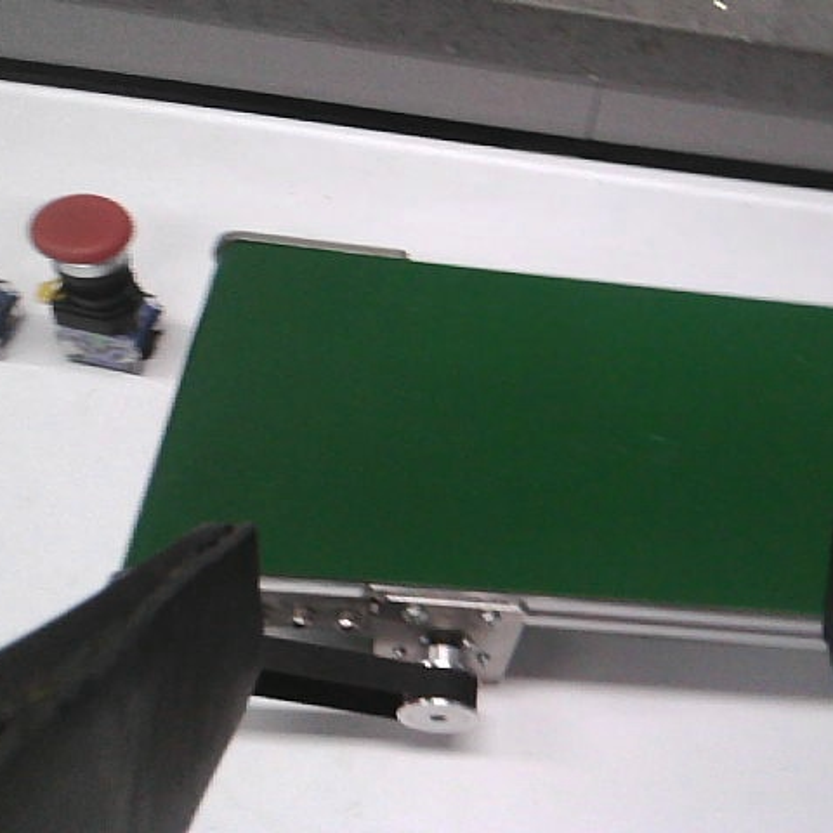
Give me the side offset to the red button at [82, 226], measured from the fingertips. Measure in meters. About 0.183m to the left, I think.
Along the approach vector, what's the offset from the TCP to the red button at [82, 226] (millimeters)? I'd say 253mm.
